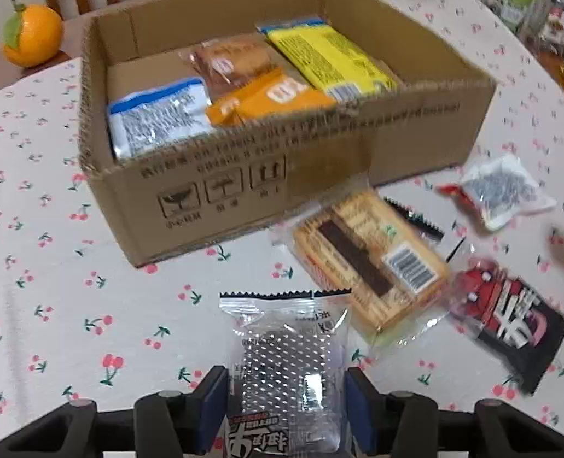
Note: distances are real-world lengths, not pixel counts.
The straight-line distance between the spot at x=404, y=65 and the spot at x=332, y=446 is 12 in.
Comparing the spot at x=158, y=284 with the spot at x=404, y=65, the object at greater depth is the spot at x=404, y=65.
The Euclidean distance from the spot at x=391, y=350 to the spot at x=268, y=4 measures 14 in.
